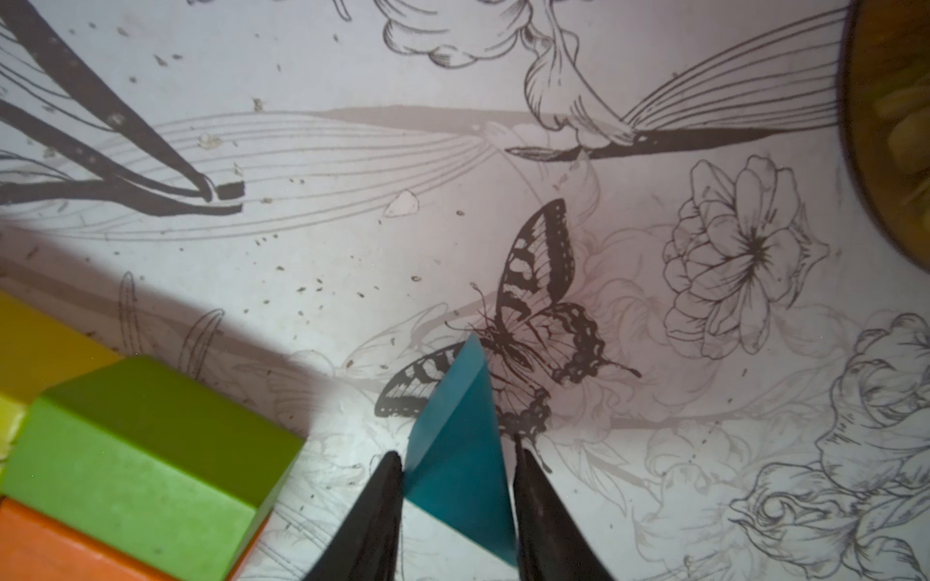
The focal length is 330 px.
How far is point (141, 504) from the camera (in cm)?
8.5
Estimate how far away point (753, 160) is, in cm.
10.9
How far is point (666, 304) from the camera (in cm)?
11.4
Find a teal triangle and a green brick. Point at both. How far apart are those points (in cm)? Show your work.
Teal triangle: pixel (453, 477), depth ≈ 8.9 cm
Green brick: pixel (156, 466), depth ≈ 8.4 cm
Offset in the image plane ≈ 7.7 cm
Depth offset = 8.9 - 8.4 = 0.5 cm
Total distance = sqrt(offset in the image plane^2 + depth offset^2) = sqrt(7.7^2 + 0.5^2) = 7.7 cm
